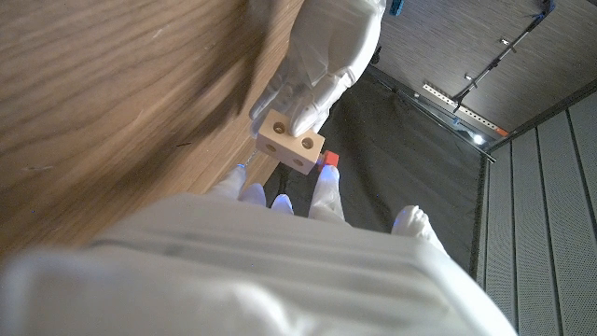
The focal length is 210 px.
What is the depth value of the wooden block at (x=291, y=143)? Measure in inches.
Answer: I'd estimate 7.9 inches.
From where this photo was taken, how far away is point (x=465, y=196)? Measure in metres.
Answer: Approximately 0.902 metres.
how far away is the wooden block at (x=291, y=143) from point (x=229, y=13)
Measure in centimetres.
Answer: It's about 12.7 centimetres.
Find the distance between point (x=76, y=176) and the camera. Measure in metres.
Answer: It's about 0.144 metres away.
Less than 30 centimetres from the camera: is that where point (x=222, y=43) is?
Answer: Yes.
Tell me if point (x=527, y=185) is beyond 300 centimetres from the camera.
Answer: No.
